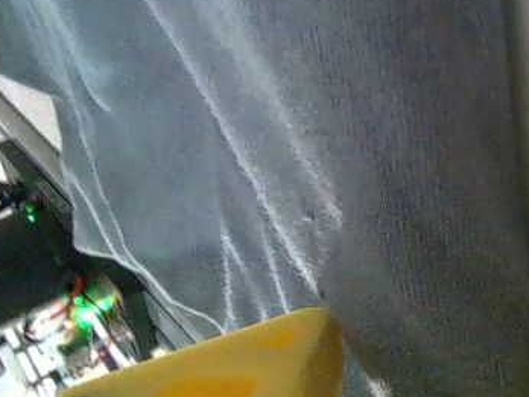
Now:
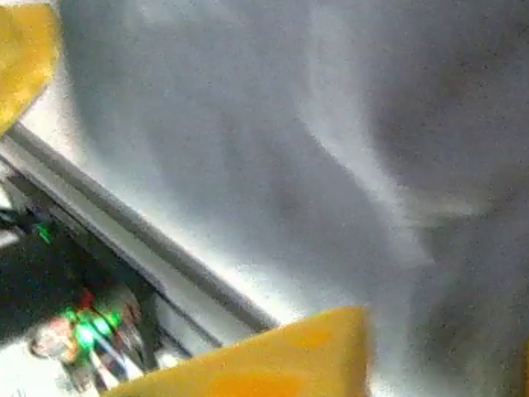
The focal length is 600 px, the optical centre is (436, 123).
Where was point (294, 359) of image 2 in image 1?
on the gripper
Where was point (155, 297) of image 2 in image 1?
[144, 293]
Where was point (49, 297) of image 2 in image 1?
[37, 284]
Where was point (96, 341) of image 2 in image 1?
[92, 325]
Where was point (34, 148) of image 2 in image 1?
[16, 120]
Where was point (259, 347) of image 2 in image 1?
on the gripper
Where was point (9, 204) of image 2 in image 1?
[5, 176]
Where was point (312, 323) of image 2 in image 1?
on the gripper
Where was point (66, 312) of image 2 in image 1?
[60, 296]
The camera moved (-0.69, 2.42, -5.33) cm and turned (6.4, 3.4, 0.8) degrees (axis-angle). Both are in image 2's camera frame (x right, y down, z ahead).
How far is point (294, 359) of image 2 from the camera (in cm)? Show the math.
Match in image 1: it moves with the camera, so can't triangulate
Estimated depth: about 7.3 cm
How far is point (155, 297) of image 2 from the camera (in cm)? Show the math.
Match in image 1: (144, 293)
Lens distortion: small
Without the rotation = (144, 293) rotated by (-6.4, -3.4, -0.8) degrees = (89, 380)
Parallax in y = 380 - 297 = 83 px
Pixels from centre = 380 - 123 = 257 px
Depth = (focal length * move down - pixels from centre * move ahead) / parallax = (600 * 2.42 - 257 * (-5.33)) / 83 = (1452 - (-1369.81)) / 83 = 2821.81 / 83 = 34.0 cm
